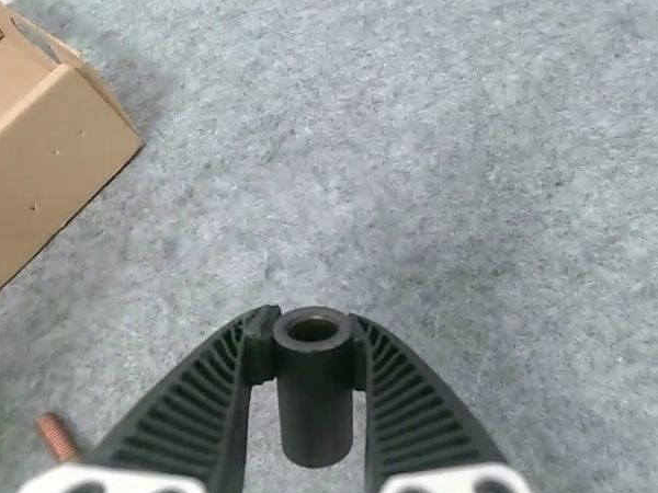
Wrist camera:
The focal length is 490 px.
Operator: Which is closest to the camera between pixel (x=585, y=117) and the black sleeve at (x=312, y=406)? Tell me briefly.
Robot: Should be the black sleeve at (x=312, y=406).
Operator: Find the depth of pixel (x=64, y=327). In meters, please. Tell me briefly.
Robot: 0.261 m from the camera.
Operator: What's the distance between pixel (x=633, y=306) and the black sleeve at (x=312, y=406)? In meters, please. Tell me briefly.
Robot: Straight line: 0.158 m.
Operator: Quick sanity check: pixel (x=633, y=306) more than 0.1 m out from the camera? (Y/N)
Robot: Y.
